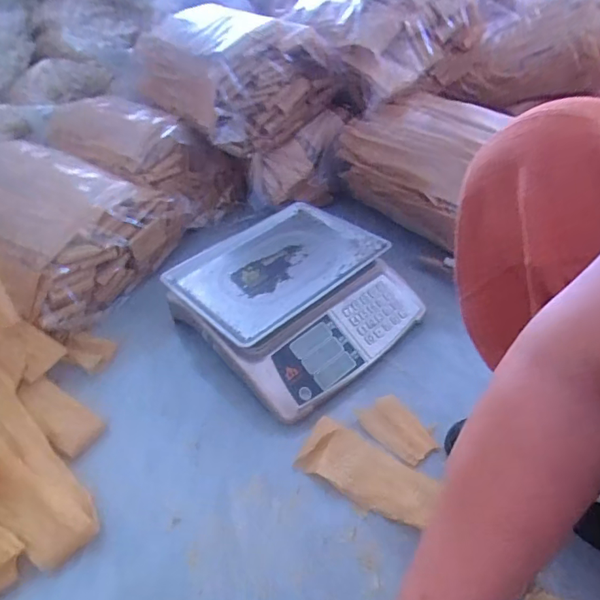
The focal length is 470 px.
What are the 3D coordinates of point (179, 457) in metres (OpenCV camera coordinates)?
(-0.174, 0.227, 0.679)

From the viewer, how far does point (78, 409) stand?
2.398 ft

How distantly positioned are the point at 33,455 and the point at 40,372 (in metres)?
0.165

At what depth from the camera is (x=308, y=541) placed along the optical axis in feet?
1.891

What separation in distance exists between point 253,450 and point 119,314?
406mm

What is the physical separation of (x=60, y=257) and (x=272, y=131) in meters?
0.497

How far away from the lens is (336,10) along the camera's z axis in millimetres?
1033

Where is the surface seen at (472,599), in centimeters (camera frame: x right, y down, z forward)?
(10.6, 18.5, 29.1)

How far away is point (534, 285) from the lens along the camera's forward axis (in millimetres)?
351

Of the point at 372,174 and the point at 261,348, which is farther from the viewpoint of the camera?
the point at 372,174

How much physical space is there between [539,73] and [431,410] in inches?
30.91

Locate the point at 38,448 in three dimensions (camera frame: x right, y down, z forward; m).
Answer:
(-0.361, 0.205, 0.652)

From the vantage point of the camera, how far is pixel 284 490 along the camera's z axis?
2.065 ft

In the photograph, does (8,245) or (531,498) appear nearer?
(531,498)

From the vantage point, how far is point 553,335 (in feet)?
0.879

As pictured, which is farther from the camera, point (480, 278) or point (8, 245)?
point (8, 245)

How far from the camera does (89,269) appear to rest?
2.838 ft

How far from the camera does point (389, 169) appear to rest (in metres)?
0.950

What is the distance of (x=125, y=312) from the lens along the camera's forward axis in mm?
914

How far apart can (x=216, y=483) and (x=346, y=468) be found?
0.179m

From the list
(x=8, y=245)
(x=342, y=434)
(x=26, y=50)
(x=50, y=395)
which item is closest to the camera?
(x=342, y=434)

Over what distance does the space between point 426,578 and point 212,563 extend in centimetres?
35.4

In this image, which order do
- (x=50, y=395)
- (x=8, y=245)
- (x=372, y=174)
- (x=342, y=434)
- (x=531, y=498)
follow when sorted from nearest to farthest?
(x=531, y=498) → (x=342, y=434) → (x=50, y=395) → (x=8, y=245) → (x=372, y=174)
